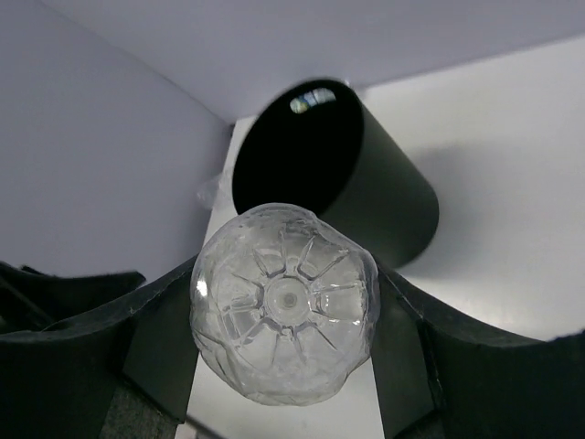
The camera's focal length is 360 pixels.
Is the spot at pixel (381, 291) less than 2 inches away from where the picture was taken?

No.

How much greater is the camera distance to the spot at pixel (207, 168) than to the spot at pixel (398, 108)? Answer in inches. No need to be exact.

Approximately 12 inches.

What depth would a depth sensor at the camera report for the spot at pixel (558, 201)? Answer in inches. No need to be exact.

Approximately 17 inches.

Tell me how far into the scene the spot at pixel (368, 330) sits, measured from the camera. Answer in inches. No need to be exact.

Approximately 5 inches.

camera to the spot at pixel (417, 225) distance pls
Answer in inches. No need to be exact.

Approximately 19 inches.

